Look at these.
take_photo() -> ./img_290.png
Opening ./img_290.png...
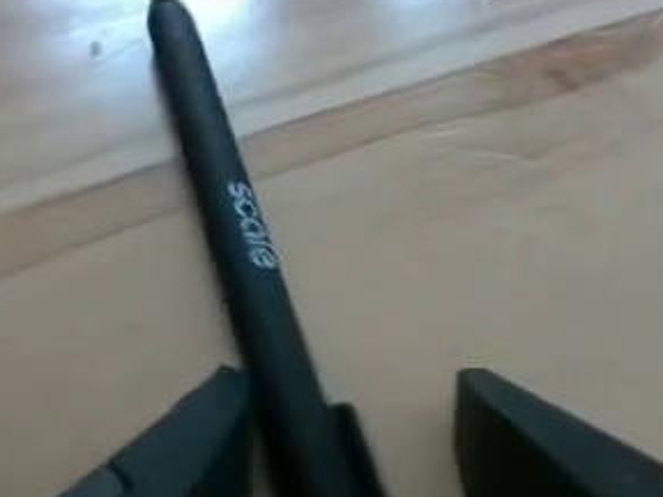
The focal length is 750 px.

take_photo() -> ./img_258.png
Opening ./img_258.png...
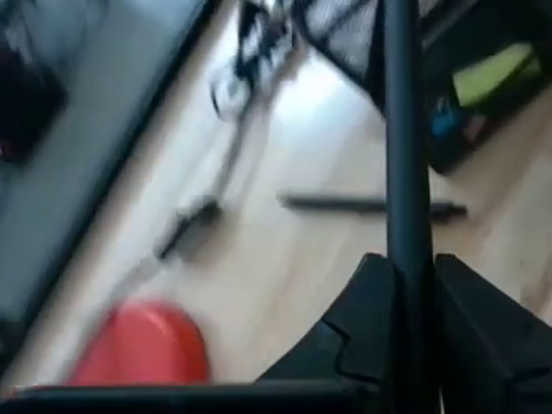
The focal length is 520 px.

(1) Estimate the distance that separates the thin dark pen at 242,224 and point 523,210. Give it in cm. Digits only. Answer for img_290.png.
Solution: 4.5
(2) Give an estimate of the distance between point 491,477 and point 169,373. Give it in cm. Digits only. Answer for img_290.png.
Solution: 4.6
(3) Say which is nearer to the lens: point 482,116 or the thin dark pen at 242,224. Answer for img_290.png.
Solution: thin dark pen at 242,224
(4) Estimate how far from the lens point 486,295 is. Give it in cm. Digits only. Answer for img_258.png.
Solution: 7.9
